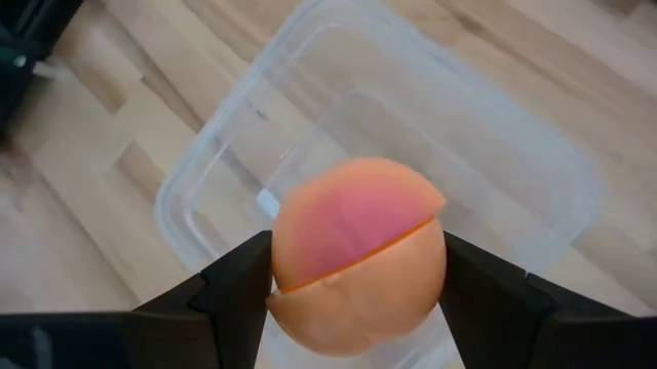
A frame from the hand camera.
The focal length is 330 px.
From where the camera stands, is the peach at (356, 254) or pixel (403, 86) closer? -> the peach at (356, 254)
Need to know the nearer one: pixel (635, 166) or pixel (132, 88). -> pixel (635, 166)
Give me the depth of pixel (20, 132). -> approx. 331mm
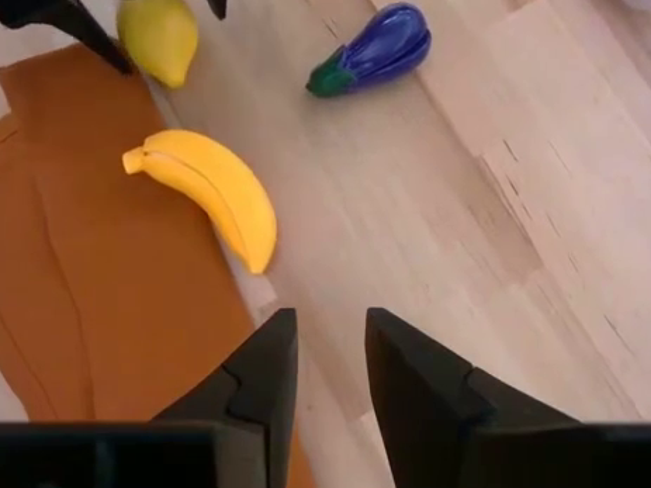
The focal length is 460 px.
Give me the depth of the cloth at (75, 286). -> approx. 250mm
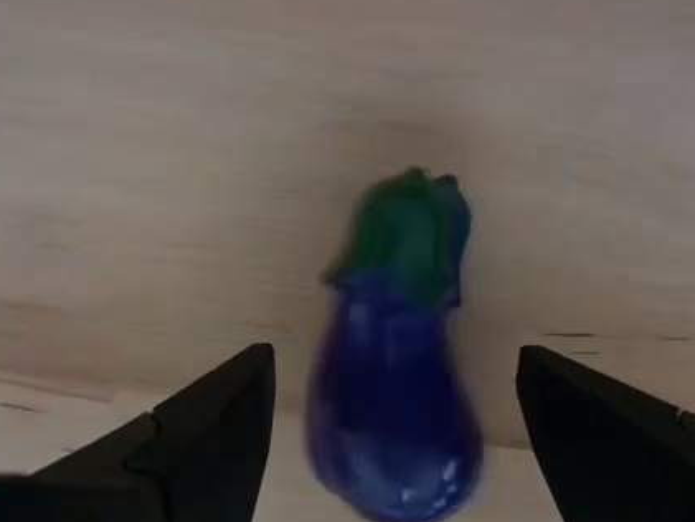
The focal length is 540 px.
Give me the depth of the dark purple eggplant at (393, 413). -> approx. 100mm
